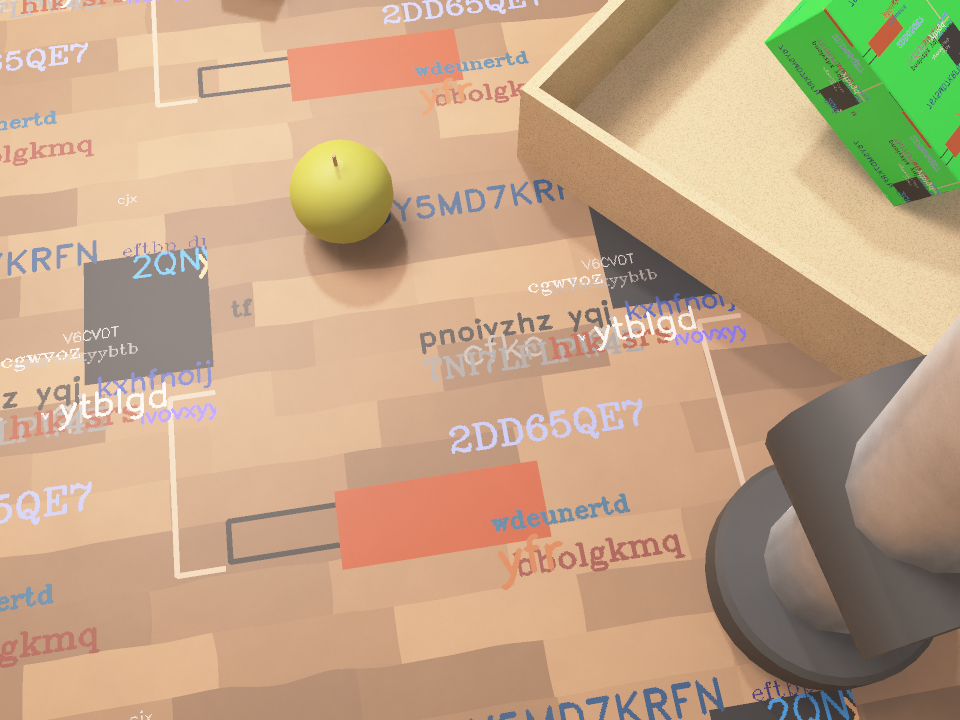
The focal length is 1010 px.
- Estimate depth: the spot at pixel (x=733, y=104). Roughly is fine.
- 29 inches
- distance camera the spot at pixel (x=623, y=190)
Roughly is fine.
- 26 inches
- Between the spot at pixel (x=919, y=430) and the spot at pixel (x=517, y=373), which is nearer the lens?
- the spot at pixel (x=919, y=430)
- how far is the spot at pixel (x=562, y=175) from the spot at pixel (x=160, y=278) in real life
Roughly is fine.
- 11 inches
- What distance is the spot at pixel (x=562, y=175) from the camera at? Roughly is fine.
- 28 inches
- I'd like the distance from the camera to the spot at pixel (x=160, y=278). Roughly is fine.
- 27 inches
- Tell me how far it is between the spot at pixel (x=919, y=430) and the spot at pixel (x=733, y=104). Roughly is fine.
- 18 inches
